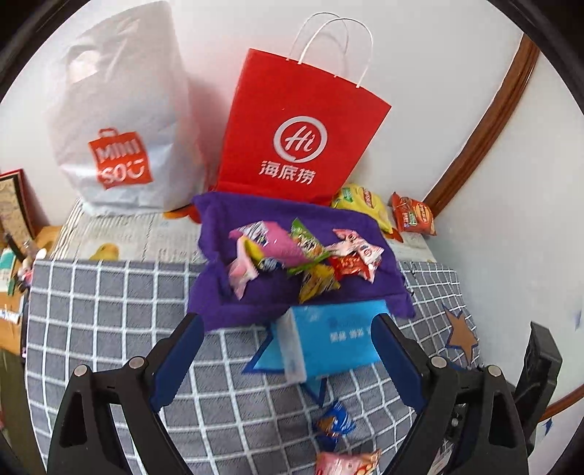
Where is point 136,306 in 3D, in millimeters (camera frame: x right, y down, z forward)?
(-190, 65, 229)

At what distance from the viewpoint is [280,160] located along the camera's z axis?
1.133 feet

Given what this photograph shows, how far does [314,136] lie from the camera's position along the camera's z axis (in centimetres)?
31.7

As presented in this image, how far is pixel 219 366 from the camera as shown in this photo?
23.1 cm

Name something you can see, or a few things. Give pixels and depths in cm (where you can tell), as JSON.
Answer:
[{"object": "white plastic bag", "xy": [120, 120], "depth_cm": 17.1}, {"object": "yellow packet", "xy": [361, 201], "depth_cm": 50.0}, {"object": "pink-orange packet", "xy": [346, 462]}, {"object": "small blue packet", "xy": [334, 424], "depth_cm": 21.1}, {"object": "orange packet", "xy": [412, 217], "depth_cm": 58.3}, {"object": "purple cloth", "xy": [233, 292], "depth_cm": 28.5}]

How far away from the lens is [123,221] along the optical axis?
29.7 cm

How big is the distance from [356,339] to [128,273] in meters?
0.30

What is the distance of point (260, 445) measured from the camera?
0.604ft

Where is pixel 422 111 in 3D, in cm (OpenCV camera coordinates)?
(33.5, -35.4, 39.9)

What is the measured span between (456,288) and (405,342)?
2.137 feet

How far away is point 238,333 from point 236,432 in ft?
0.41

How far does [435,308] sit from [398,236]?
224mm

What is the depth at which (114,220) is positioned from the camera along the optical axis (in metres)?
0.29

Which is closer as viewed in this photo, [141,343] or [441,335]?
[141,343]

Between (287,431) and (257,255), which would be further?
(257,255)

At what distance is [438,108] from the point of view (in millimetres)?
390

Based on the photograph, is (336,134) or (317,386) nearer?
(317,386)

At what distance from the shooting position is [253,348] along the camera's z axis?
0.851 feet
